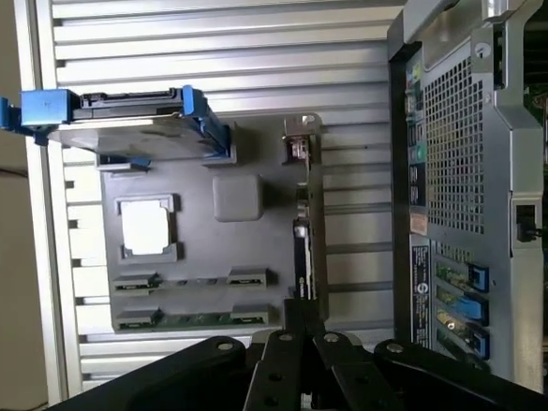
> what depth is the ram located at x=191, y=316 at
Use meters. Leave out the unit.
0.360
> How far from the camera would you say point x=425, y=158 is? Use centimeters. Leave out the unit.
30.6
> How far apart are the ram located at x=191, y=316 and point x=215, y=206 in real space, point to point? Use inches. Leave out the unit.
7.1
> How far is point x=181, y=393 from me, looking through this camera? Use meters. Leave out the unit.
0.089
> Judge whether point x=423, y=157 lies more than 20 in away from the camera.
No
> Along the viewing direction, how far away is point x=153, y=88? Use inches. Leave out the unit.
14.5
